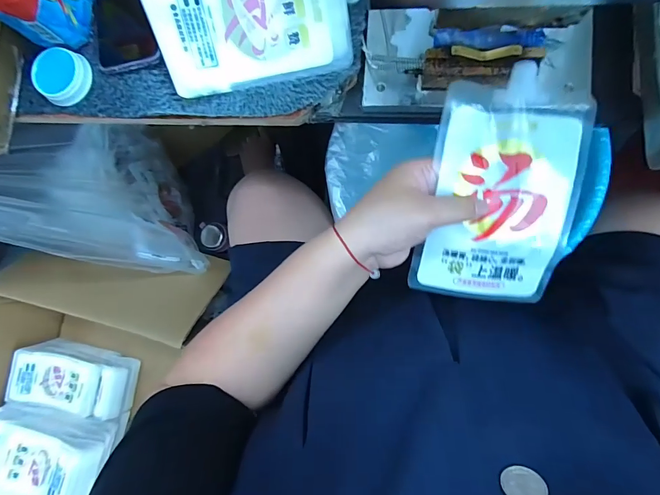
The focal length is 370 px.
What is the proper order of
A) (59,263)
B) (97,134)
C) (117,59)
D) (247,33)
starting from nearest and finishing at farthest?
(247,33) → (117,59) → (97,134) → (59,263)

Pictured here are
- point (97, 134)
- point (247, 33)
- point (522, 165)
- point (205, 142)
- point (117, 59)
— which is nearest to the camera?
point (522, 165)

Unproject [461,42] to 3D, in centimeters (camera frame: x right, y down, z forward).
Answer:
(11.9, -18.6, 33.5)

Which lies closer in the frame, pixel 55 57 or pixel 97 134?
pixel 55 57

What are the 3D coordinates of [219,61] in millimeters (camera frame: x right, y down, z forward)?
(-116, -196, 387)

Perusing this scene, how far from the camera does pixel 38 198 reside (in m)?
0.602

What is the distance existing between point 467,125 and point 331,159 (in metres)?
0.255

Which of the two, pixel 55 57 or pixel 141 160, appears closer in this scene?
pixel 55 57

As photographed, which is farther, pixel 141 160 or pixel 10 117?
pixel 141 160

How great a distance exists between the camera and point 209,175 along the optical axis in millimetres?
1008

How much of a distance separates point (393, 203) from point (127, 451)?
0.935 ft

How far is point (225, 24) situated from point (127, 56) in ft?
0.635

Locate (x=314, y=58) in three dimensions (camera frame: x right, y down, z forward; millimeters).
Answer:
(-17, -197, 384)

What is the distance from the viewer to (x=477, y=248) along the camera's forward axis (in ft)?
1.077

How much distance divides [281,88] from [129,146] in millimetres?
536

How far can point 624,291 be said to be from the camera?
0.450 meters

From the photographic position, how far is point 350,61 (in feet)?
1.245

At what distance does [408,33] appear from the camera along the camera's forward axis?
364 mm

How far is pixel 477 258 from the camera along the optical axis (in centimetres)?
33.2

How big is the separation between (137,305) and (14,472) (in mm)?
392

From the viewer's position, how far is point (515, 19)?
0.272 meters

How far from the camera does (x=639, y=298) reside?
0.449m

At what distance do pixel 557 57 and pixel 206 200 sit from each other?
2.816 feet
